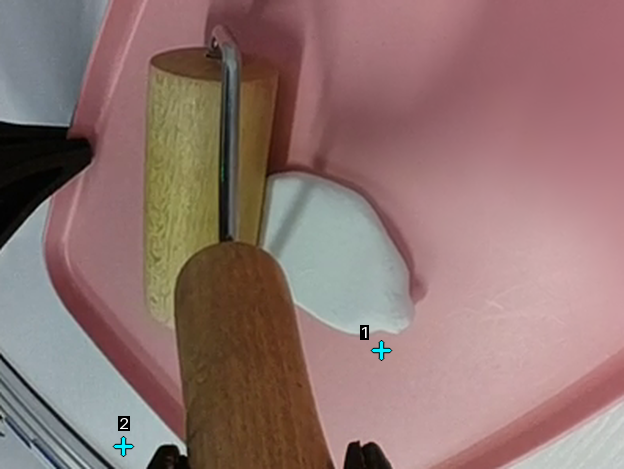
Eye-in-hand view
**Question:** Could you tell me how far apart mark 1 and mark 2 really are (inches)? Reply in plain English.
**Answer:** I'd say 10.1 inches.

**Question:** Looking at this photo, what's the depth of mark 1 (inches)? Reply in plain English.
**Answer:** About 7.6 inches.

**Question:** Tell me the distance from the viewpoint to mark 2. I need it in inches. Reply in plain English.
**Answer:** 14.1 inches.

